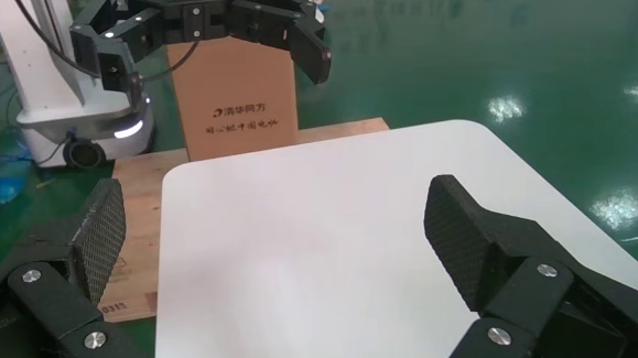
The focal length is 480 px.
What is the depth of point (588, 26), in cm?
256.5
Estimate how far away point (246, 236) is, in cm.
63.9
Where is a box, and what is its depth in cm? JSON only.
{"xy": [234, 79], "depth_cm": 143.5}
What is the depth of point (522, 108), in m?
2.028
